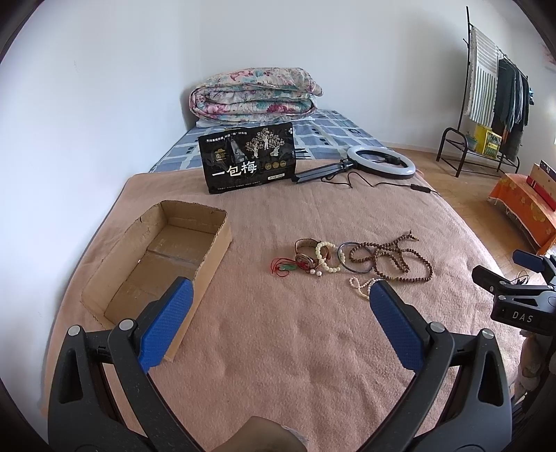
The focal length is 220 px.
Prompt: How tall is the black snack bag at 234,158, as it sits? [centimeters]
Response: 13.4 cm

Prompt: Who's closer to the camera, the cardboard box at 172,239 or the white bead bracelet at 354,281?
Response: the white bead bracelet

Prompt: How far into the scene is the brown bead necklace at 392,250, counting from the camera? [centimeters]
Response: 35.7 cm

